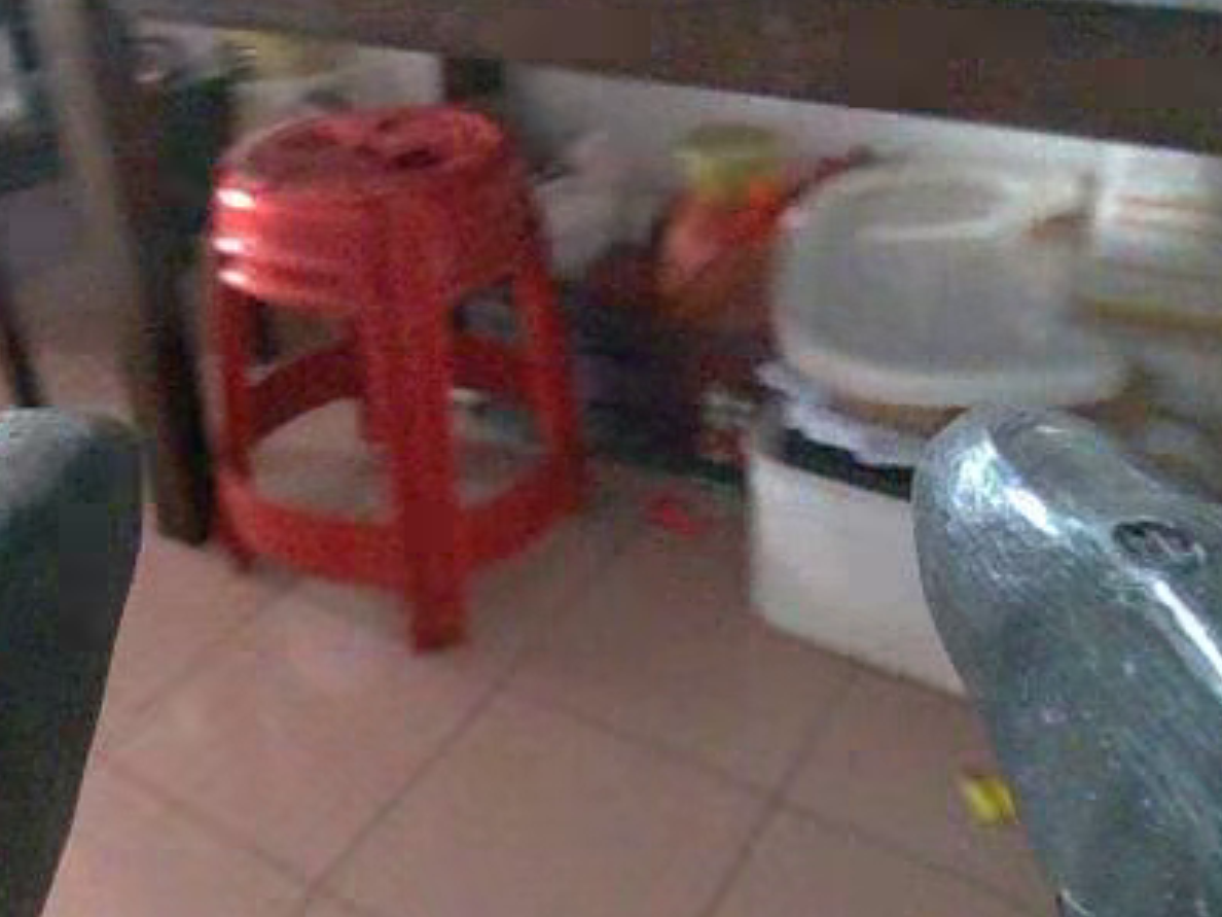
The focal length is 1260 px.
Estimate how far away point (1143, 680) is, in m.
0.070
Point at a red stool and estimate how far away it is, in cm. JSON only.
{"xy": [374, 220], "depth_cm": 105.7}
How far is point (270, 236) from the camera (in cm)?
109.9
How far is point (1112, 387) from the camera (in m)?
1.057
